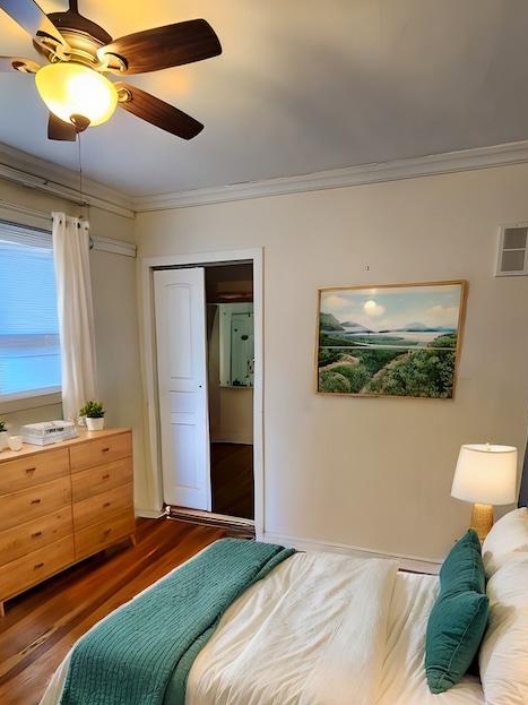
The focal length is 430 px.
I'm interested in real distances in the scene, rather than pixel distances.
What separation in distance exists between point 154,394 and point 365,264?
2.09 meters

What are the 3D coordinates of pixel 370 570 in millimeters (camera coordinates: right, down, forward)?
(492, 1019, 1928)

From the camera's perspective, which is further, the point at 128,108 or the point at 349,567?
the point at 349,567

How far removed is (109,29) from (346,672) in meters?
2.38

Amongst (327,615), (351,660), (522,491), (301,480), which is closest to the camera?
(351,660)

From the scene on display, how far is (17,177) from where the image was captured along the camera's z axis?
110 inches

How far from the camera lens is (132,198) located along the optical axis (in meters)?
3.63

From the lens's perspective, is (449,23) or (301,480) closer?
(449,23)

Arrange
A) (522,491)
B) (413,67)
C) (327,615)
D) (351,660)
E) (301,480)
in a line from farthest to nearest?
1. (301,480)
2. (522,491)
3. (413,67)
4. (327,615)
5. (351,660)

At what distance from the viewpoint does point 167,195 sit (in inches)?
139

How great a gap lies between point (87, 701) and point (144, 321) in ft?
9.36

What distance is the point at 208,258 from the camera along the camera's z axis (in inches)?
136

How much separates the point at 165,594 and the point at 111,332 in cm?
232

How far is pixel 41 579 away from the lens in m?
2.50

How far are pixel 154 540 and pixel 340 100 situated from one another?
10.5 feet

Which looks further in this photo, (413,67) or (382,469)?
(382,469)

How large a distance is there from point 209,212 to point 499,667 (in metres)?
3.21

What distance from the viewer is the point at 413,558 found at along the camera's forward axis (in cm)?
295

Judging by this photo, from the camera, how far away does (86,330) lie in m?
3.19

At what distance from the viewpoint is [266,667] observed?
131cm

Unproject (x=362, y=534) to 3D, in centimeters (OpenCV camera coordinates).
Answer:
(72, 135, 307)

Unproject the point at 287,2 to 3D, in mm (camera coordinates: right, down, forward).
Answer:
(75, -1143, 1547)

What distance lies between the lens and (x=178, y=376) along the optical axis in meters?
3.74
